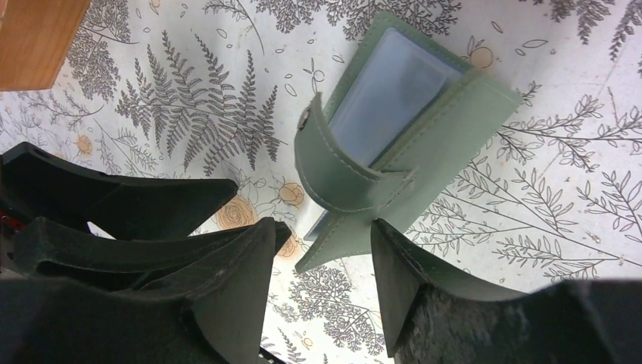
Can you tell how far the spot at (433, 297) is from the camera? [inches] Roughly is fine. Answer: 3 inches.
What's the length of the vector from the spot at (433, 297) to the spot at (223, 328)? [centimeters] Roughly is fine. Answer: 5 centimeters.
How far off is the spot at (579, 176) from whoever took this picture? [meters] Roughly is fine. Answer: 0.15 meters.
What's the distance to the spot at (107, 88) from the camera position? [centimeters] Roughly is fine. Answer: 27 centimeters.
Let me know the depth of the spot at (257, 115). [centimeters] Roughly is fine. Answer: 22 centimeters.
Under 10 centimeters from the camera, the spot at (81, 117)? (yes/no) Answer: No.
